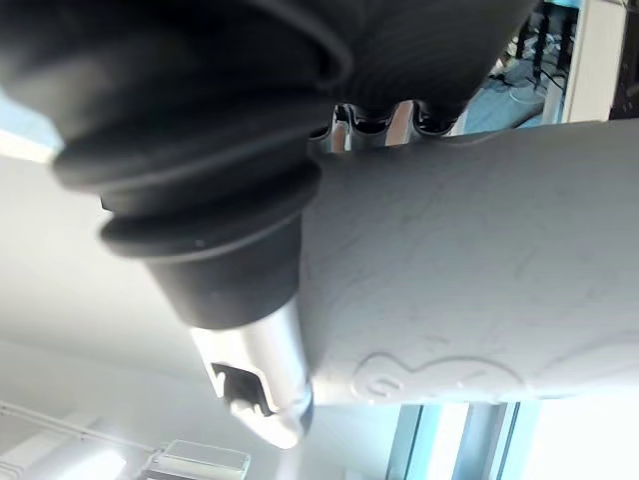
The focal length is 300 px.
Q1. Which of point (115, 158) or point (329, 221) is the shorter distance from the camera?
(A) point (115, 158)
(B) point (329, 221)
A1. (A) point (115, 158)

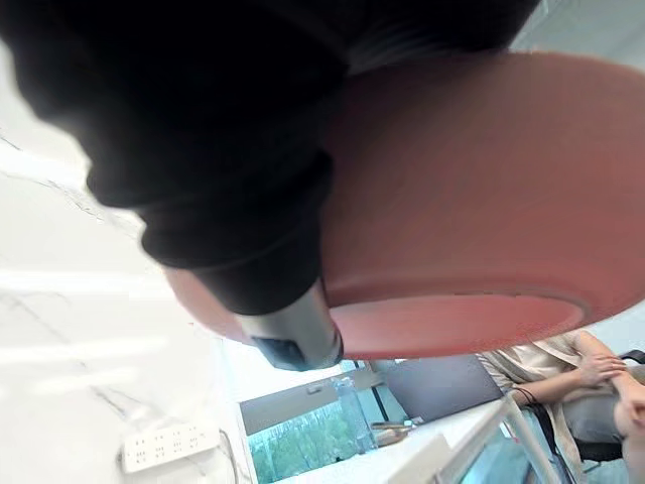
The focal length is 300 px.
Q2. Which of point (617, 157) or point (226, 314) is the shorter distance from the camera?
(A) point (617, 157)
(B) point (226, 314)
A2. (A) point (617, 157)

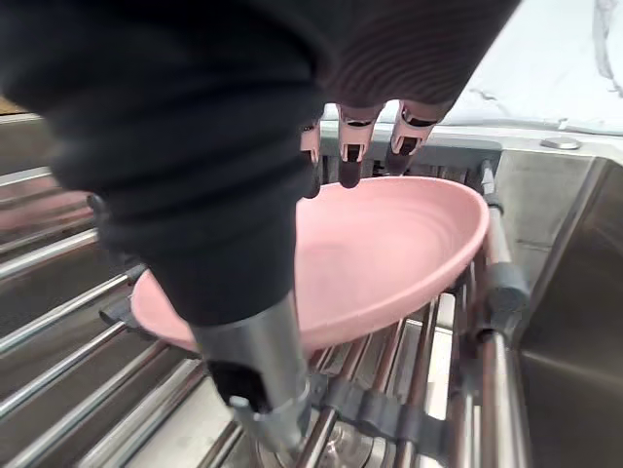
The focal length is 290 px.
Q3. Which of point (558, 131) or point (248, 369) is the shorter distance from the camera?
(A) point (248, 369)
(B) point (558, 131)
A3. (A) point (248, 369)

